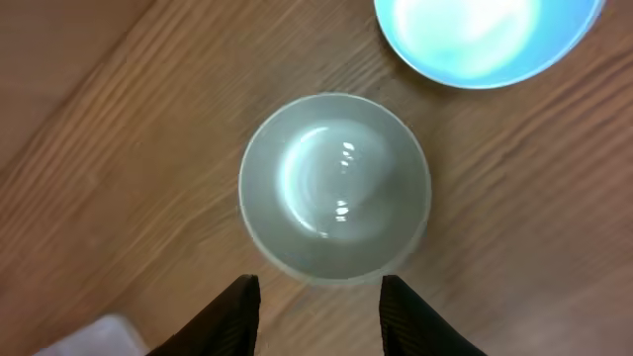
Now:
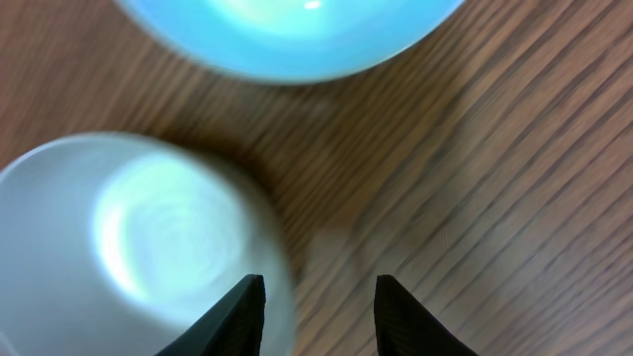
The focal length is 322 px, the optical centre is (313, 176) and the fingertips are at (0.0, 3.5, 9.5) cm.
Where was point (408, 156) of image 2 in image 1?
[491, 151]
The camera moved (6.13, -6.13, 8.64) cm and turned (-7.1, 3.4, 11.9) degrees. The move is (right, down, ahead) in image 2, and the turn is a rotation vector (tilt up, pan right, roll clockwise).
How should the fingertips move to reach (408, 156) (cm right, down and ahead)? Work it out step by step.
Match in image 1: (491, 151)
Lens distortion: small
Corrected for the turn = (491, 151) rotated by (7.1, -3.4, -11.9) degrees = (458, 78)
Shift in y = 78 - 156 = -78 px
Pixels from centre = 78 - 176 = -98 px
Depth = (focal length * move down - pixels from centre * move ahead) / shift = (322 * (-6.13) - (-98) * 8.64) / (-78) = (-1973.86 - (-846.72)) / (-78) = -1127.14 / (-78) = 14.5 cm
Right of the camera = (x - centre x) * depth / focal length = (408 - 313) * 14.5 / 322 = 4.3 cm
Down from the camera = (y - centre y) * depth / focal length = (156 - 176) * 14.5 / 322 = -0.9 cm
Offset = (right, down, depth) - fingertips = (4.3, -0.9, 14.5) - (0.0, 3.5, 9.5) = (4.3, -4.4, 5.0) cm
Between the fingers? no
